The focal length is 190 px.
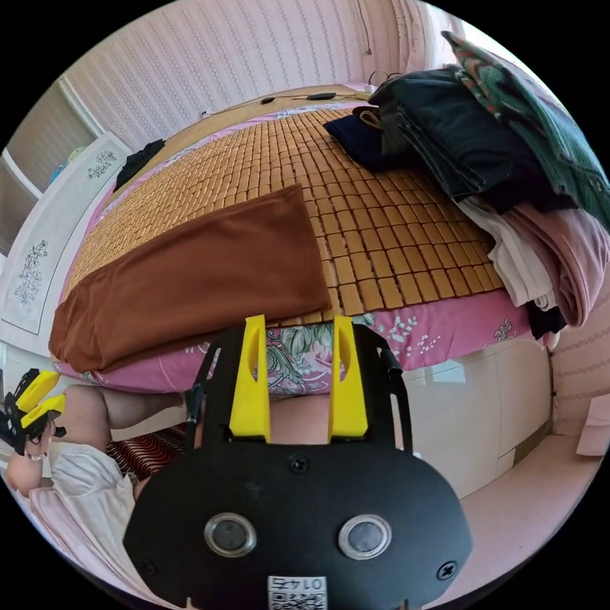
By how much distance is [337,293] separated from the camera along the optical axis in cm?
20.2

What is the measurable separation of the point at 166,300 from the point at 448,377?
0.879 meters

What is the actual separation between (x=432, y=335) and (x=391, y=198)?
0.200 metres

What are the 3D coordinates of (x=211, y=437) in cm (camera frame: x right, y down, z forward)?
(-3.3, 4.6, 5.1)

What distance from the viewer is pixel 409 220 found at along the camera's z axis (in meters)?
0.221

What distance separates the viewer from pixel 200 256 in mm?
248

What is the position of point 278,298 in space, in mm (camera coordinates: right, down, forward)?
(-29, -7, 204)

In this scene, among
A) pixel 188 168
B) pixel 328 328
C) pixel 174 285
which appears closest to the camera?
pixel 328 328

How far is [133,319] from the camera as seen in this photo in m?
0.241

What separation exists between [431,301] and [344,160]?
0.987 ft

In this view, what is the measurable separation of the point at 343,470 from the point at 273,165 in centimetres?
45.4

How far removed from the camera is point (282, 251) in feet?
0.739

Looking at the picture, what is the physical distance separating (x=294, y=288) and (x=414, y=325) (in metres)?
0.136

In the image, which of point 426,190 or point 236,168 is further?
point 236,168

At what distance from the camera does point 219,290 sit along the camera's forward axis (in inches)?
8.73

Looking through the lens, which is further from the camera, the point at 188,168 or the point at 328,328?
the point at 188,168

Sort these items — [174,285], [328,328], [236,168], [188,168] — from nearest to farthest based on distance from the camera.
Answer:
[328,328] < [174,285] < [236,168] < [188,168]

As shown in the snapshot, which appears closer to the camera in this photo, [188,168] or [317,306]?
[317,306]

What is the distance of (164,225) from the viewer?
1.111ft

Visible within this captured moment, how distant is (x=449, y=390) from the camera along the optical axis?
1.843ft

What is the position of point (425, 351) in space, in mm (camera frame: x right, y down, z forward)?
(137, 51, 183)

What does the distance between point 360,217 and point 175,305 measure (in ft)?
0.926

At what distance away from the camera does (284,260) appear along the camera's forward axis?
0.220 metres
